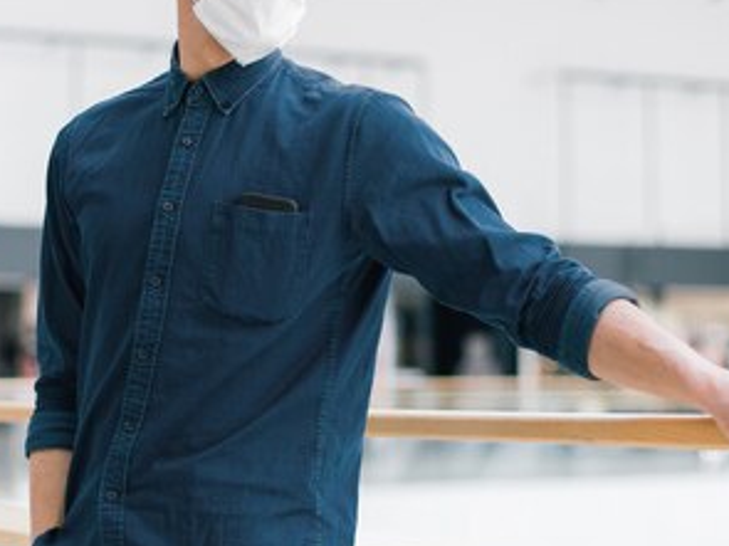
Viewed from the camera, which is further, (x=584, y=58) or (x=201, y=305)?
(x=584, y=58)

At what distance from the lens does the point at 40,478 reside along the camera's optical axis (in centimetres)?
243

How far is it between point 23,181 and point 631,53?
378 inches

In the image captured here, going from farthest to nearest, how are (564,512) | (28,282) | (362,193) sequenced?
(28,282), (564,512), (362,193)

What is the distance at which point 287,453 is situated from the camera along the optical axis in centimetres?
222

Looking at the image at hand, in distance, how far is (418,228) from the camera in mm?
2163

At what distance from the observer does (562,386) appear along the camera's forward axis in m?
27.0

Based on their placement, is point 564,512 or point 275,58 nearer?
point 275,58

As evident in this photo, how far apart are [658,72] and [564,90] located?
1.77 m

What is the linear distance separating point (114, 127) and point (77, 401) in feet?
1.21

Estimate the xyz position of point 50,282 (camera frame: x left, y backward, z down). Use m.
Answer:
(0.42, -2.50, 0.01)

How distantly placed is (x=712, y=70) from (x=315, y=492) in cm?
2778

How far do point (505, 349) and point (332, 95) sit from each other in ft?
87.0

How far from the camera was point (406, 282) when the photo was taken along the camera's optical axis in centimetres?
2730

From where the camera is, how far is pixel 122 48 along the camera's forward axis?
25.0m

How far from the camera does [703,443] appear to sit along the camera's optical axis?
6.86 feet

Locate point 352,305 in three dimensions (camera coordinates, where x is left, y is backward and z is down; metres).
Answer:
(0.02, -2.28, 0.04)

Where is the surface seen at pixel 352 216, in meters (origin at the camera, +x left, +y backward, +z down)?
(0.01, -2.22, -0.07)

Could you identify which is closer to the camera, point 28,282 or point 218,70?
point 218,70

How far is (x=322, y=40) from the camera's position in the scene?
84.7ft

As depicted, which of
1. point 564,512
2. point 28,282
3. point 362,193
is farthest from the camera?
point 28,282

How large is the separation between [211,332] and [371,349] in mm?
229

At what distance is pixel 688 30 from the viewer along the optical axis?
28972mm
